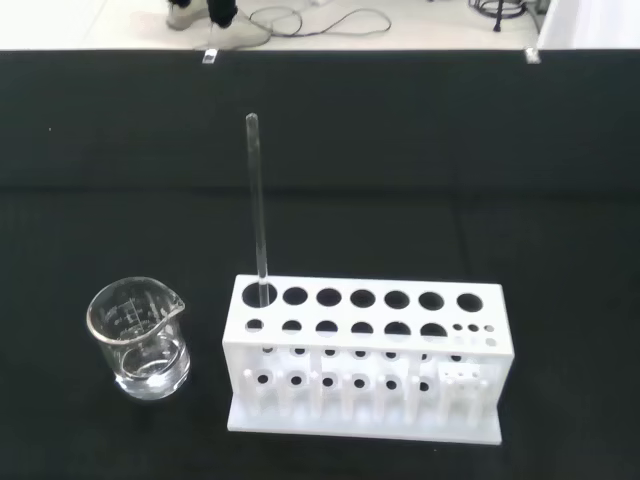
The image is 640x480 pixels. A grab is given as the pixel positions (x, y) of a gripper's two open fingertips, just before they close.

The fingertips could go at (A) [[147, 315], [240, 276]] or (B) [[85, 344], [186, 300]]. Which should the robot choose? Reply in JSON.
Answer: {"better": "B", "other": "blocked"}

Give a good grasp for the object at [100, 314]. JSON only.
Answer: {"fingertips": [[87, 350], [193, 307]]}

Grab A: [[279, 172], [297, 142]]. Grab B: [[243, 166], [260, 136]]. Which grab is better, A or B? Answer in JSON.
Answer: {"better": "B", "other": "misses"}

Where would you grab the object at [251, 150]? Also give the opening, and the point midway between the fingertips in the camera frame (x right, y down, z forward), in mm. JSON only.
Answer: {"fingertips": [[232, 153], [272, 142]], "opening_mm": 31, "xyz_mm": [-52, -69, 451]}

